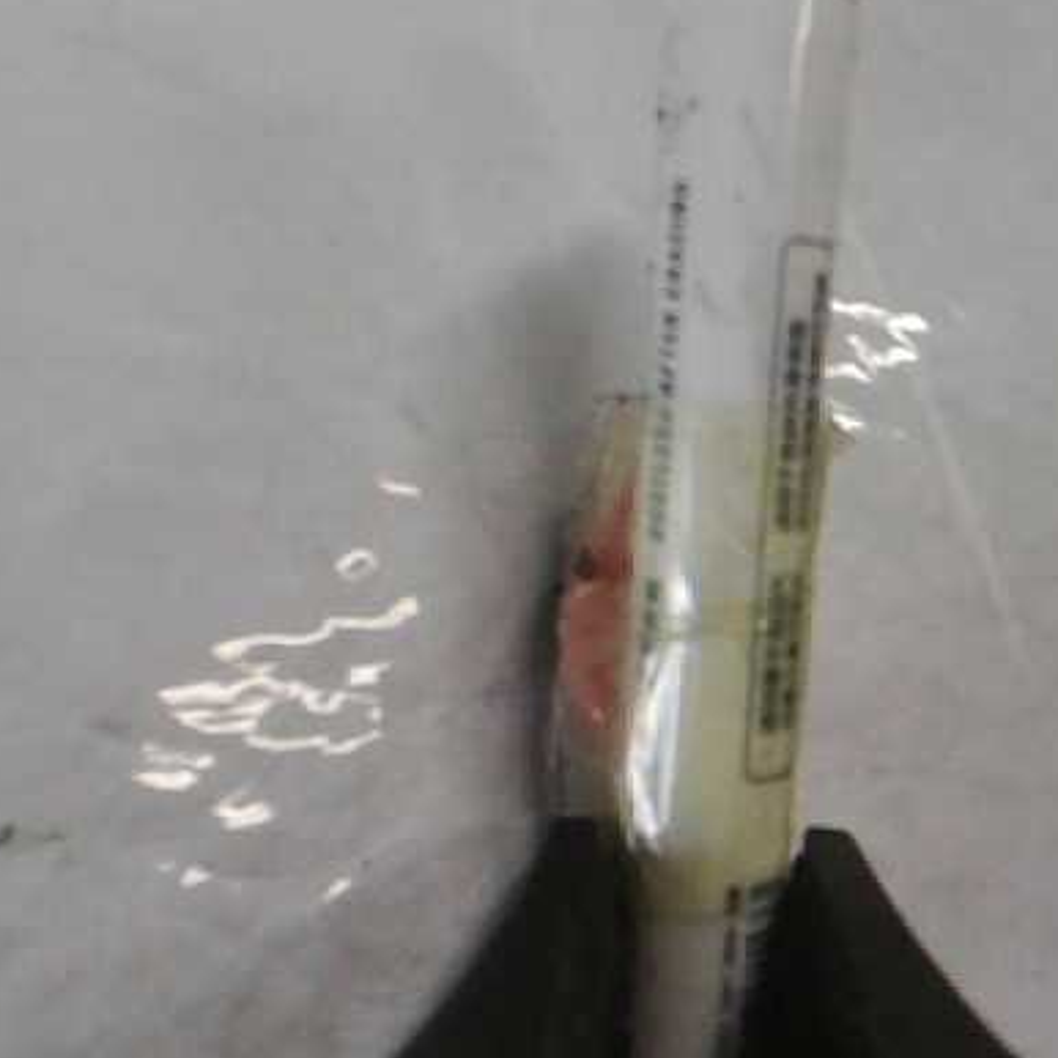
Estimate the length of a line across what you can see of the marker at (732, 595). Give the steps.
Actual size: about 1.5 cm
Opposite edges: (633, 589), (811, 601)
Size in pixels = sqrt((811 - 633)^2 + (601 - 589)^2) = 178 px
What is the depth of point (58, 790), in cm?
10.7
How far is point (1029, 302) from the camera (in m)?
0.178
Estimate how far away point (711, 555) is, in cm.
10.5
